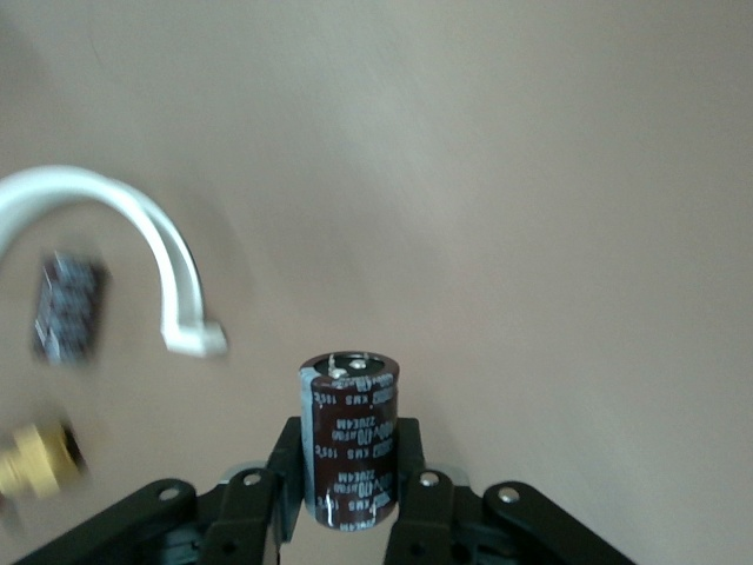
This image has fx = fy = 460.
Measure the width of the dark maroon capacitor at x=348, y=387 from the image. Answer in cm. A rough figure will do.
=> 3 cm
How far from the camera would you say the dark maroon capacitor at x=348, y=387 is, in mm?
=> 123 mm
